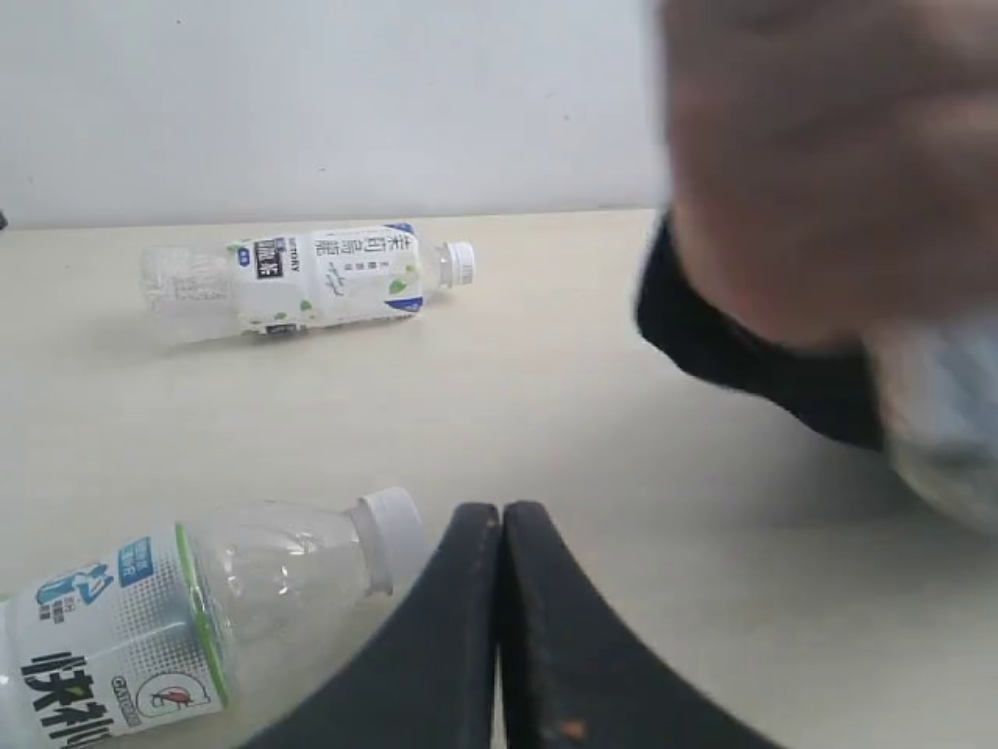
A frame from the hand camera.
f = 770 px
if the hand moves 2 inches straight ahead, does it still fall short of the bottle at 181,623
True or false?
True.
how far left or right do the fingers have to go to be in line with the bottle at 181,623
Left 4.0 inches.
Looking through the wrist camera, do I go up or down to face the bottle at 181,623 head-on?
Down.
